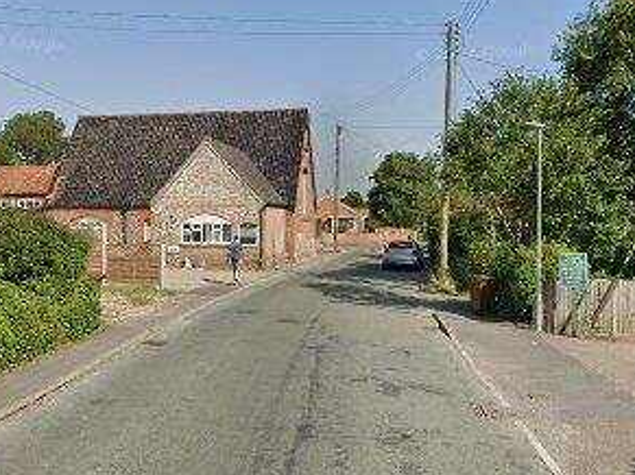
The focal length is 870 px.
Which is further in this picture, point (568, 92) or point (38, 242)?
point (568, 92)

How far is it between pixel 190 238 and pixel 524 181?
2375cm

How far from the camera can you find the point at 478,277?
97.8 feet

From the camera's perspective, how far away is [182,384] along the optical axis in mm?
14153

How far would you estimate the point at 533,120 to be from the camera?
2558cm

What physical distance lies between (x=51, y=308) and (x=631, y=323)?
48.8ft

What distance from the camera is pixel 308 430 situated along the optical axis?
36.6 feet

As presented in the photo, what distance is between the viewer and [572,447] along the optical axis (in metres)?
10.9

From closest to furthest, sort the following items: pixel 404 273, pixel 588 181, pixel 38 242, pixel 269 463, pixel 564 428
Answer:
pixel 269 463
pixel 564 428
pixel 38 242
pixel 588 181
pixel 404 273

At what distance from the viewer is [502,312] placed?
26.8 meters

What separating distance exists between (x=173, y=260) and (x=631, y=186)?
26385 mm

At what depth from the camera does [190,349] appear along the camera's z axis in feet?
59.8

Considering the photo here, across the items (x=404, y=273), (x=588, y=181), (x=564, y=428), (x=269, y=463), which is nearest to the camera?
(x=269, y=463)

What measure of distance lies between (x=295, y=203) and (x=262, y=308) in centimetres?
2905

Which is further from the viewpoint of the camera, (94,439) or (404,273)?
(404,273)

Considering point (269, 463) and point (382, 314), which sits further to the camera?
point (382, 314)

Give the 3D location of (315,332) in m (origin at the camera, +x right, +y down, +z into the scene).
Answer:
(-0.10, 2.36, 21.63)

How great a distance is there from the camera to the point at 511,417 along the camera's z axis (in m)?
12.6

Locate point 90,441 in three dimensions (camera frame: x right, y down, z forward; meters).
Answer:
(-2.76, 2.47, 10.33)

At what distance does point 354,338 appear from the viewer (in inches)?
816

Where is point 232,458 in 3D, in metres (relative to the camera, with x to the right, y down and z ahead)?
(-0.97, 2.47, 9.65)

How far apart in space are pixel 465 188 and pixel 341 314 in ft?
29.5

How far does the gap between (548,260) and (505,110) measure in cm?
768
